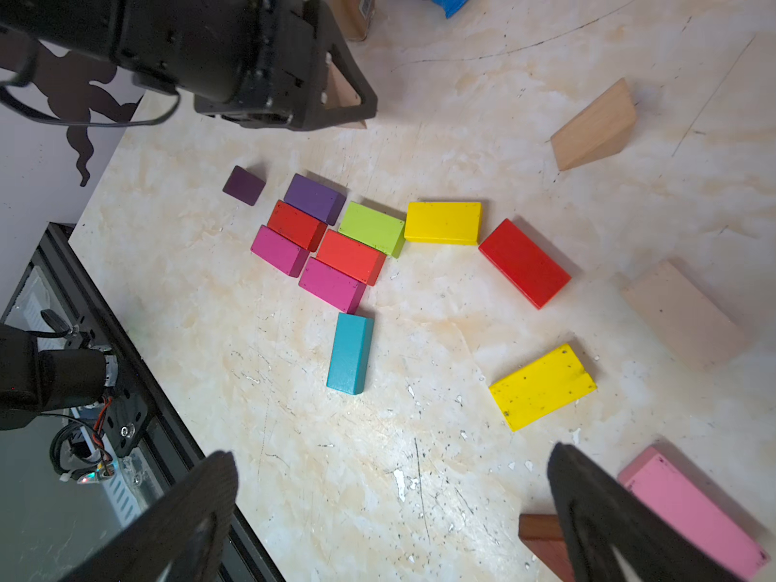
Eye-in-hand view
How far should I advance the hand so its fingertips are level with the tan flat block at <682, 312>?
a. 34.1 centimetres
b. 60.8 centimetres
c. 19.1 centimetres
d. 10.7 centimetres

d

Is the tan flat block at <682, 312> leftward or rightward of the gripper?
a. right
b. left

a

